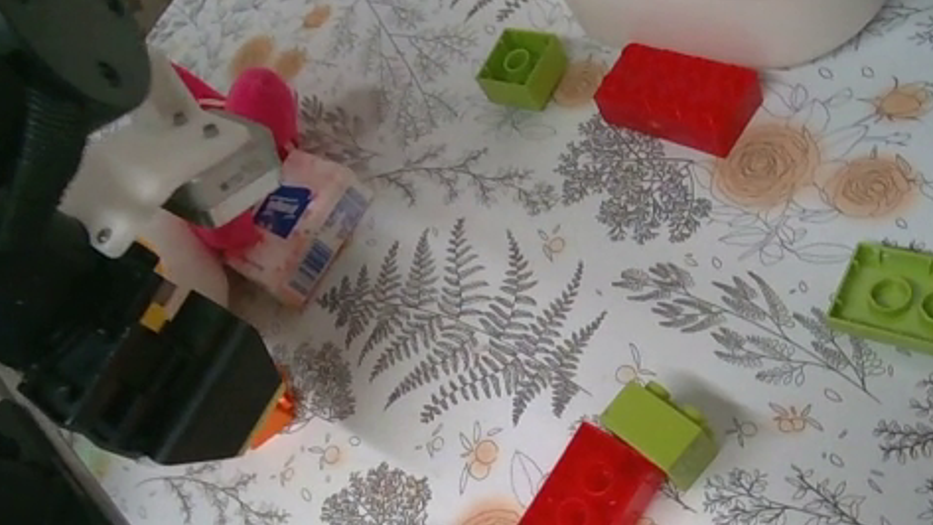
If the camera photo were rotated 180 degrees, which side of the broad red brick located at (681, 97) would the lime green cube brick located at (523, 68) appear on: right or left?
Right
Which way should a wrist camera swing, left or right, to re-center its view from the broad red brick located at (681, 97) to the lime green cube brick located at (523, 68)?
Left
